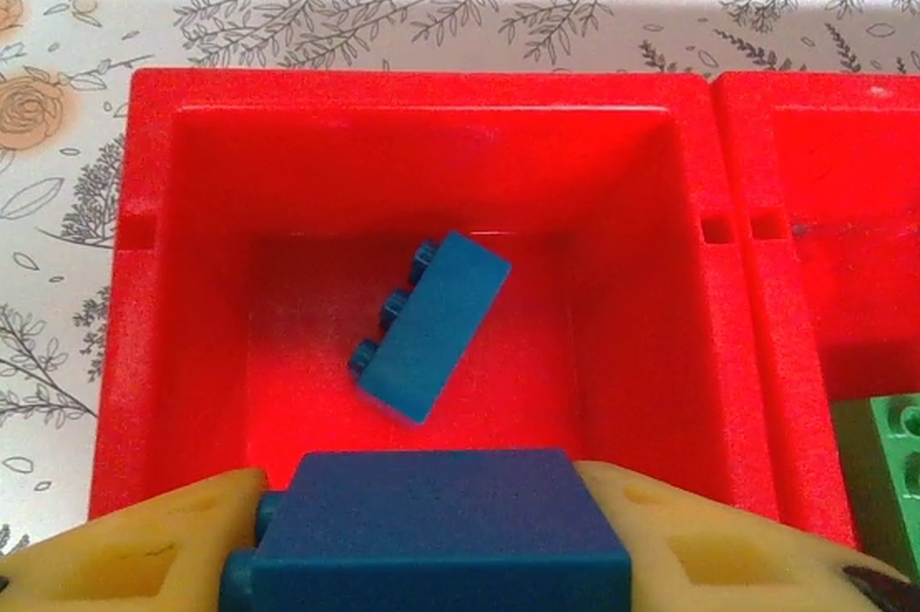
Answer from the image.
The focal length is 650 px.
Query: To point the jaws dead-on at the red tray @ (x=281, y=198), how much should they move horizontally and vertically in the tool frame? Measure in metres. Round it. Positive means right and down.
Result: (-0.04, -0.02)
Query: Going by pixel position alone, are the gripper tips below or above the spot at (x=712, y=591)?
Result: Above
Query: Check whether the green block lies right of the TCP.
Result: Yes
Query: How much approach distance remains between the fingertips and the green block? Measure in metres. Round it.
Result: 0.07
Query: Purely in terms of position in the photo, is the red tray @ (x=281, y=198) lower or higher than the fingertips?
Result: Higher
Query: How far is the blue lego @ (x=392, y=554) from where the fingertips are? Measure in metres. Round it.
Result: 0.03
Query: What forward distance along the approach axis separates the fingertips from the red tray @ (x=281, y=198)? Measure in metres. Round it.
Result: 0.09
